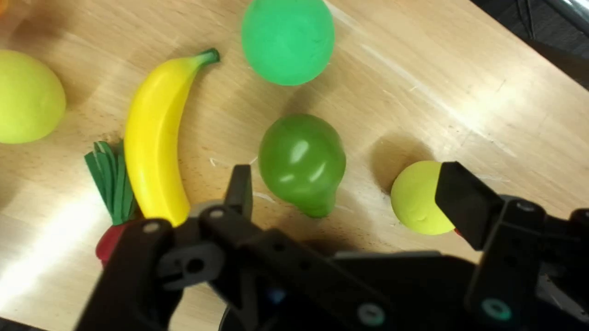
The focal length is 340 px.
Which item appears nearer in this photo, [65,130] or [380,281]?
[380,281]

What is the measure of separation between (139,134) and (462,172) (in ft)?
0.65

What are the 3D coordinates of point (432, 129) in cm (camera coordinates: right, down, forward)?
(11.5, -3.1, 28.4)

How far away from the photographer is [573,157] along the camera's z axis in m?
0.30

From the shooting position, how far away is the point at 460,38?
25.9 centimetres

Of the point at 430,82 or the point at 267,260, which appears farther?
the point at 430,82

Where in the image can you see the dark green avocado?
[302,158]

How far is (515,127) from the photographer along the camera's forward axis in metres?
0.29

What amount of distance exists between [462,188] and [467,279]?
0.06 m

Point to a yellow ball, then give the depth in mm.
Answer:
[416,202], 255 mm

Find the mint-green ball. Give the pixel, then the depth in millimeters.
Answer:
(288,42), 209 millimeters

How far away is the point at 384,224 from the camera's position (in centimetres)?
31.3

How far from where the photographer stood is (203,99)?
0.27 metres

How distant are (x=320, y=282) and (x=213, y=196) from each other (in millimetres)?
236

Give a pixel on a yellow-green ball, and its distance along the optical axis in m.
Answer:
(27, 97), 0.203 m

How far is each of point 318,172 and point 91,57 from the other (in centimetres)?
19.2

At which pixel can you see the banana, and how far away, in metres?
[156, 138], 0.237 metres

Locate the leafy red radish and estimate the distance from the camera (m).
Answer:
[115, 179], 0.266 m

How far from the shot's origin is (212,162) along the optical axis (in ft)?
0.94

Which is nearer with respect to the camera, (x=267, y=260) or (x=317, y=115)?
(x=267, y=260)

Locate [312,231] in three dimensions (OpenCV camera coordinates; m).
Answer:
(0.016, 0.059, 0.313)

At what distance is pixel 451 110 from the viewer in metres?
0.28

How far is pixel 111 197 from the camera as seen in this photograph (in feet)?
0.87
